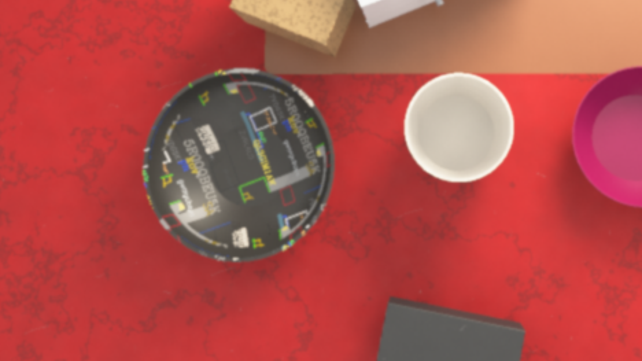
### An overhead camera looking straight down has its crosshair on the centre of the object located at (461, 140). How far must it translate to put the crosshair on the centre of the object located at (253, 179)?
0.225 metres

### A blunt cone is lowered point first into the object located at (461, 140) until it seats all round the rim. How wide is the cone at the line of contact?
0.100 metres

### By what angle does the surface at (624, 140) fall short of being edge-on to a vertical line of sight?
90 deg

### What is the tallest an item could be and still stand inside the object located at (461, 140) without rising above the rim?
0.089 metres

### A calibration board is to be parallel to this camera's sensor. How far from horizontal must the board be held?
7 deg

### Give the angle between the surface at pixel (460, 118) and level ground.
0 deg

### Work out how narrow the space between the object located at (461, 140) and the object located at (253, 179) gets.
0.076 metres

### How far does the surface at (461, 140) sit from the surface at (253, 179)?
0.227 metres

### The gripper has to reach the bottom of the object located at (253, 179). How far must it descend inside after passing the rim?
0.052 metres

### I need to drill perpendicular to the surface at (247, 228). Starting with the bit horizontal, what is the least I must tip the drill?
54 deg

